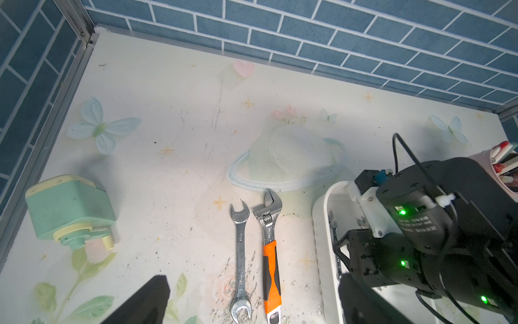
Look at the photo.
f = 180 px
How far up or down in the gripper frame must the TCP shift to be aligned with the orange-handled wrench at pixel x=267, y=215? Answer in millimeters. down: 125
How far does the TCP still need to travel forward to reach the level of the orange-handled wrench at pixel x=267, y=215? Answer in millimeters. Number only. 198
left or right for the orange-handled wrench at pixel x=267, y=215 right
